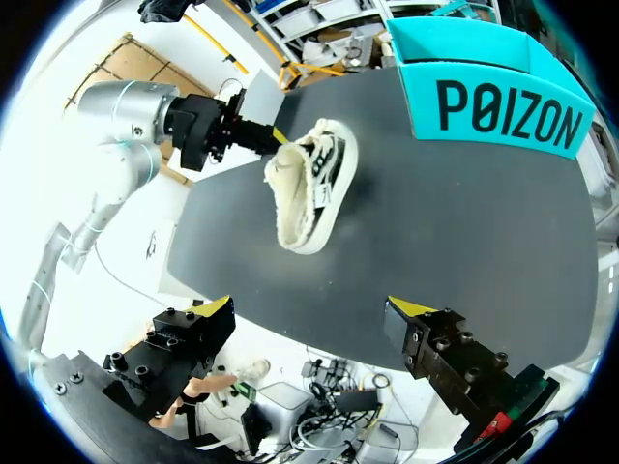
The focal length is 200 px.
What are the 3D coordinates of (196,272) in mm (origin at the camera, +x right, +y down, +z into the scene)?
(-319, 119, 501)

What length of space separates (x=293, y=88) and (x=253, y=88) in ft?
6.58

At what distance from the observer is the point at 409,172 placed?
0.977 feet

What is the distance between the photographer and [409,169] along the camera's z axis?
29.9 cm

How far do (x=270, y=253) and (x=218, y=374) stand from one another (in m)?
1.61

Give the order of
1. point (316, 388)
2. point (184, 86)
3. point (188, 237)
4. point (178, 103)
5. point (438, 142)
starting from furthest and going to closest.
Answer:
point (184, 86) > point (316, 388) > point (188, 237) > point (438, 142) > point (178, 103)

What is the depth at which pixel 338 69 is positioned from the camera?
5.625 ft

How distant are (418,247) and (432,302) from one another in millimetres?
79

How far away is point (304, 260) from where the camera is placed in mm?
342

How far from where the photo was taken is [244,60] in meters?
1.53

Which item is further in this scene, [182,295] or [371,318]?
[182,295]

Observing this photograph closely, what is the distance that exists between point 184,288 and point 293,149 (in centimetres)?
129.8

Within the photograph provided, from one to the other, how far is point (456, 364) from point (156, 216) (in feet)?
5.52

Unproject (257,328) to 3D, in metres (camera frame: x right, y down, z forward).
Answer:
(-0.354, 0.656, 1.217)

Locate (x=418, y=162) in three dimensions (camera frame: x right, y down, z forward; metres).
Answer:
(0.178, -0.111, 0.294)

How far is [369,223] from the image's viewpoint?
1.003 feet

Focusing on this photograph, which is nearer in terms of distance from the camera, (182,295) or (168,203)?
(182,295)

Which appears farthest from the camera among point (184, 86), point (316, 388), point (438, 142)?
point (184, 86)

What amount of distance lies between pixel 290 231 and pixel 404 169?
0.706 ft

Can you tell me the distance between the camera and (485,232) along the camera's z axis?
0.21 m

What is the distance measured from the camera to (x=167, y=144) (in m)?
1.09

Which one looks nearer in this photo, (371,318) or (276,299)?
(371,318)

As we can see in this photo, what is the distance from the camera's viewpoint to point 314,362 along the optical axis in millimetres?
851
